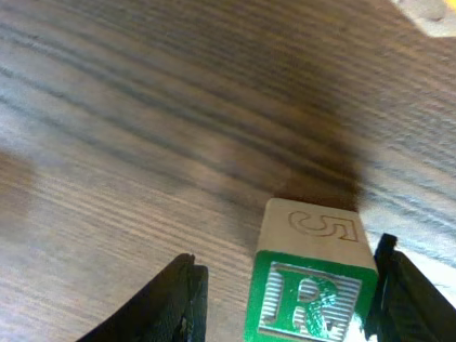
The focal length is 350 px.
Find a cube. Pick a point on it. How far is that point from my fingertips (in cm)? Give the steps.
Where the fingertips would meet: at (266, 275), depth ≈ 9.5 cm
Cube: at (315, 276), depth ≈ 8.1 cm
Ahead = object depth − fingertip depth = 8.1 − 9.5 = -1.4 cm
Right of the fingertips ≈ 1.1 cm
Down from the fingertips ≈ -0.5 cm
Distance = √(ahead² + right² + down²) = √((-1.4)² + 1.1² + (-0.5)²) = 1.8 cm
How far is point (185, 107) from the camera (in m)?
0.109
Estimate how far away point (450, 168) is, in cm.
10.6
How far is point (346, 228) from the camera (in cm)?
9.9
